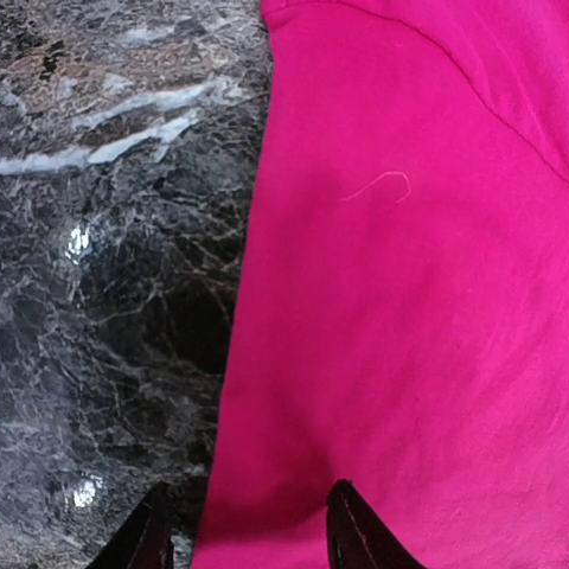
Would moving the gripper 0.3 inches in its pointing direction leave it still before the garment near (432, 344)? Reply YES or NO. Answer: YES.
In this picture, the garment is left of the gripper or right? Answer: Right.
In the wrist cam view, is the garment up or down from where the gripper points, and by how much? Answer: 1.4 inches up.
